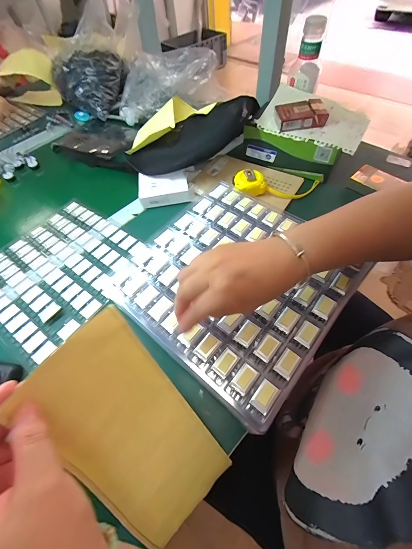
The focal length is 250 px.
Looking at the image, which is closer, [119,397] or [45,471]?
[45,471]

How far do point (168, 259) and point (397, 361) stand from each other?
28.8 centimetres

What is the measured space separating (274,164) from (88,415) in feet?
1.778

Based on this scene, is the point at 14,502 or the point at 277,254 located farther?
the point at 277,254

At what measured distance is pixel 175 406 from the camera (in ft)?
0.865

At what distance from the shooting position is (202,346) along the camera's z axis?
295mm

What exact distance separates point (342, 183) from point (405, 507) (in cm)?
48.2

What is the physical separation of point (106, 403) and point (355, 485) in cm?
21.8

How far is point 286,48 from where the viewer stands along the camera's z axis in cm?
54.0

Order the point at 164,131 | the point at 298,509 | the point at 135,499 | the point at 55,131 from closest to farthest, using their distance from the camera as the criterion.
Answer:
the point at 298,509
the point at 135,499
the point at 164,131
the point at 55,131

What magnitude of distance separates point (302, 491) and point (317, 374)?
0.647ft

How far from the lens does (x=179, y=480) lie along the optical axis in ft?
0.888

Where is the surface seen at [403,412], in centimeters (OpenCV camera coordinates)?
(16.9, 11.8, 21.6)

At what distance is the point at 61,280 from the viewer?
0.436 m

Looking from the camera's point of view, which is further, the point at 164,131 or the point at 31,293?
the point at 164,131

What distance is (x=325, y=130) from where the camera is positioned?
1.536 feet

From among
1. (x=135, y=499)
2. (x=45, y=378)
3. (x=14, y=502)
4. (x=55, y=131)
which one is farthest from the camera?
(x=55, y=131)

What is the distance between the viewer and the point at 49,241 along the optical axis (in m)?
0.486

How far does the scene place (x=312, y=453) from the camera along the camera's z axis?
24.5cm

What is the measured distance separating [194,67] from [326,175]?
1.279 feet

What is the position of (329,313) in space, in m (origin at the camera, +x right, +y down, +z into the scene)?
(0.149, 0.047, 0.306)

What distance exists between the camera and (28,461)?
16.0 cm

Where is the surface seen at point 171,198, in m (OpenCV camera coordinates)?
(-0.068, -0.151, 0.505)
